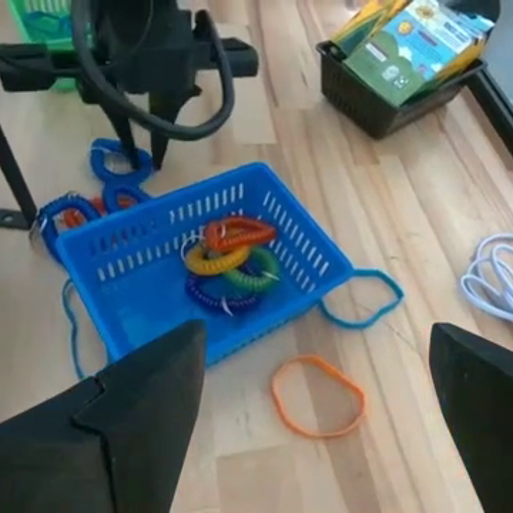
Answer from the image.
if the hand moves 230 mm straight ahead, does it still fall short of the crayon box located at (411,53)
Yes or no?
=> Yes.
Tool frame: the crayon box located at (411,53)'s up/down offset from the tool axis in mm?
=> up by 84
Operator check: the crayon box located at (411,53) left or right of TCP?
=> right
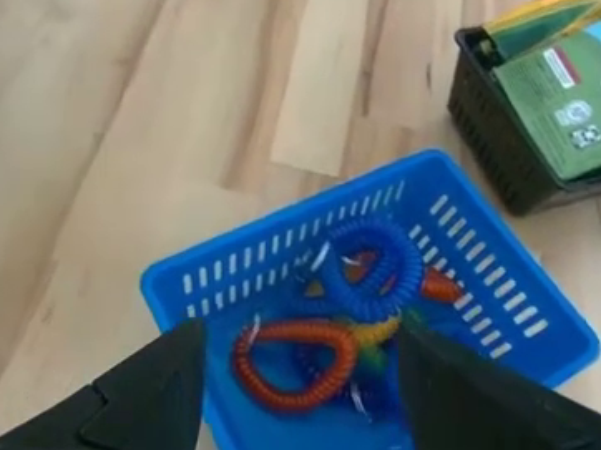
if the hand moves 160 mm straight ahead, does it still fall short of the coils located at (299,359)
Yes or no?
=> No.
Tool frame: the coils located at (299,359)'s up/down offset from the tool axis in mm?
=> down by 79
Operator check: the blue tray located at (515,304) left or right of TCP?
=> right
